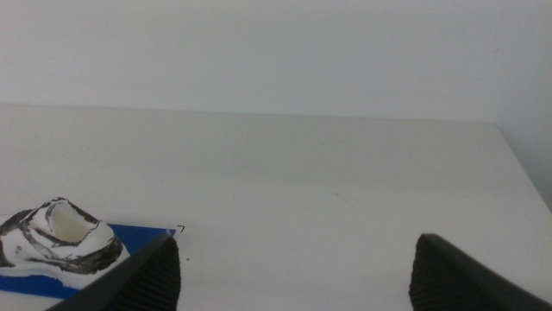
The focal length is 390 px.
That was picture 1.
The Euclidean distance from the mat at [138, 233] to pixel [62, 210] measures 9.2 cm.
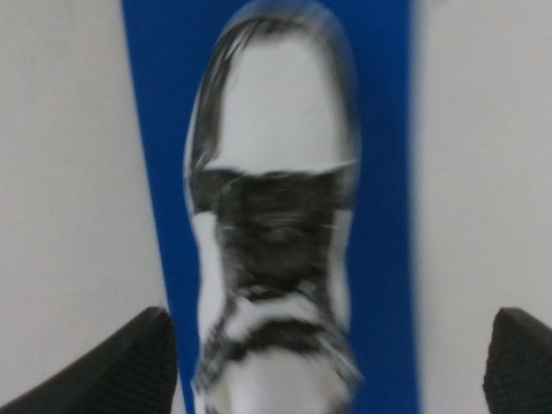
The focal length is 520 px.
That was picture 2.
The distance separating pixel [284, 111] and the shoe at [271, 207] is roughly 3.0 cm.
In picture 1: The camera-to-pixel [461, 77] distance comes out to 56.9 cm.
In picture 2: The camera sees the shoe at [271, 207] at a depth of 16.1 cm.
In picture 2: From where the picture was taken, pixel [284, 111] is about 15.9 cm away.
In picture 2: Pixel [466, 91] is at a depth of 19.4 cm.
